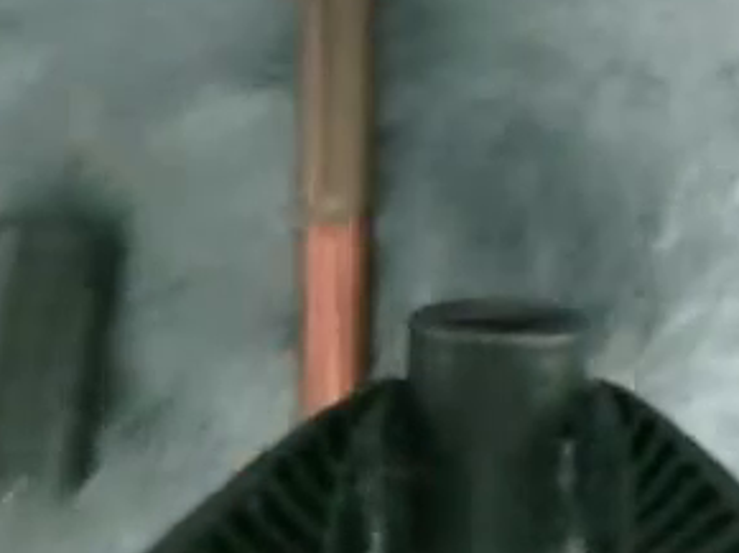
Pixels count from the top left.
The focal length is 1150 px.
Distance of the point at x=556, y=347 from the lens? Approx. 11.5 cm.
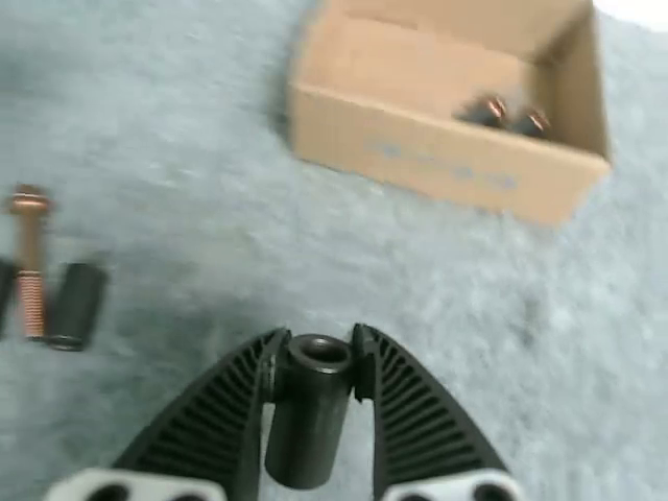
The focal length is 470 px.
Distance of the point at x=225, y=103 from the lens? Approx. 27.6 cm.
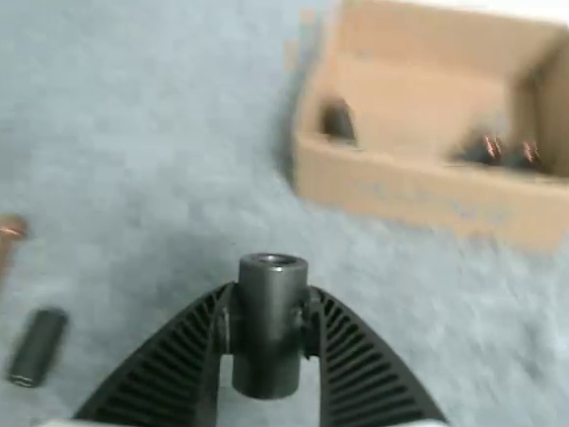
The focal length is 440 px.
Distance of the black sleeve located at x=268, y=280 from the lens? Approx. 11.0 cm.
